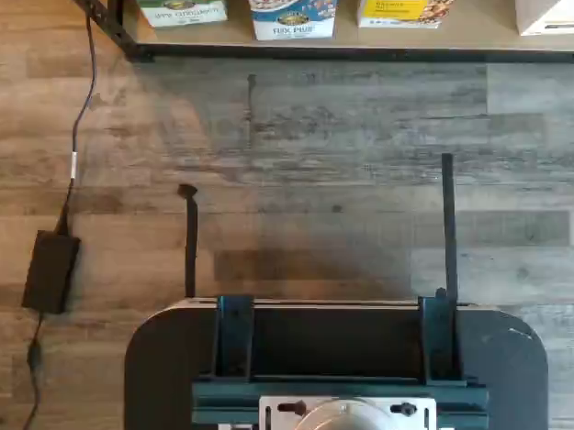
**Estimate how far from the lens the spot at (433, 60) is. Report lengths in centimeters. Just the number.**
97.5

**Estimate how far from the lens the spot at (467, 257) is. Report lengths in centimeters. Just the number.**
97.8

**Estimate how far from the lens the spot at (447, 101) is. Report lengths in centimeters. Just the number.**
98.9

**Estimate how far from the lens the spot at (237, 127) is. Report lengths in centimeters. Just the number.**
99.9

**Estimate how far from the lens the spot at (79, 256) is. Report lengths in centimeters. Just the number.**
100.5

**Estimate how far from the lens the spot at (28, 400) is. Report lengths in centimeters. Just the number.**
98.9

